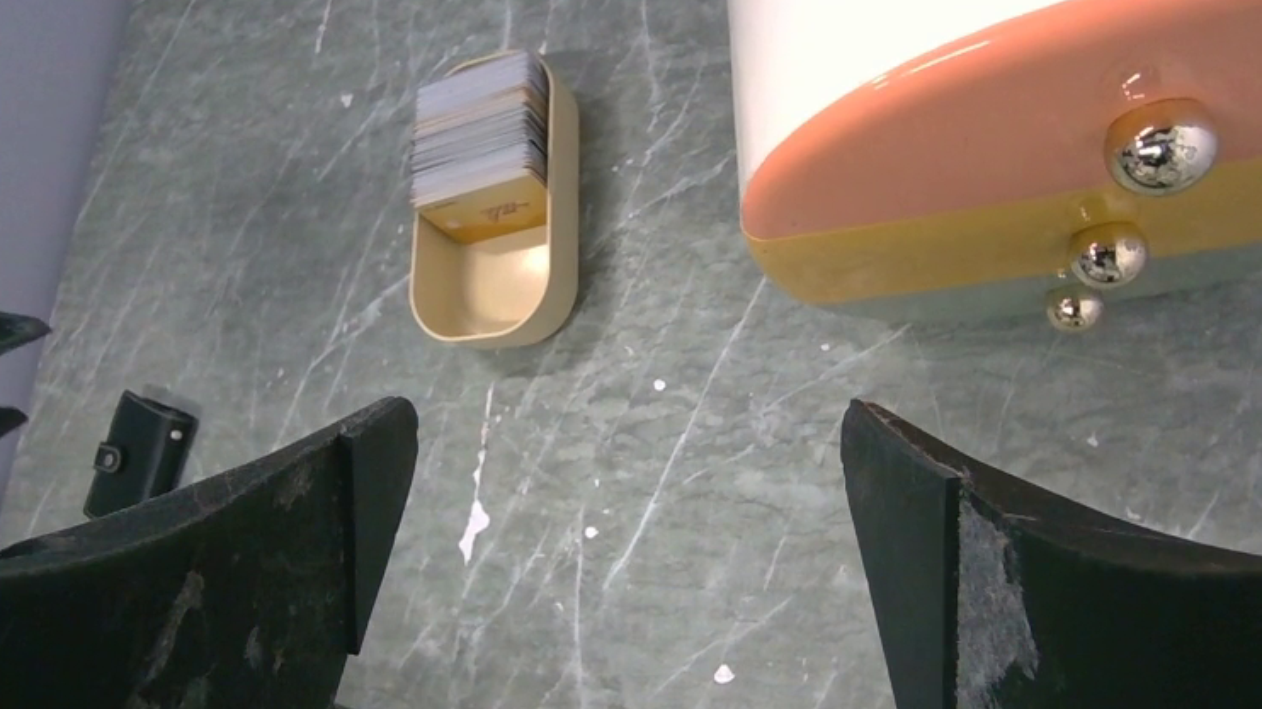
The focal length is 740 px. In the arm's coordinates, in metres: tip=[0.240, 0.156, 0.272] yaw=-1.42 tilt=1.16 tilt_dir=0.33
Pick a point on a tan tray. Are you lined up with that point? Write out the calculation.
Tan tray: at (494, 288)
Where the gripper would land if it went straight down: (838, 481)
Offset right in the image ≈ -0.216 m
Offset up in the image ≈ 0.130 m
Image right, in the arm's axes = (cos(yaw), sin(yaw)) = (cos(-1.42), sin(-1.42)) = (0.150, -0.989)
Image up, in the arm's axes = (-sin(yaw), cos(yaw)) = (0.989, 0.150)
Move = offset right · image right + offset up · image up = -0.216 · (0.150, -0.989) + 0.130 · (0.989, 0.150) = (0.096, 0.233) m
New position = tip + move = (0.240, 0.156) + (0.096, 0.233) = (0.336, 0.389) m
Distance to move = √(0.096² + 0.233²) = 0.252 m
Lined up (within 0.02 m)? 0.252 ≥ 0.02, so no
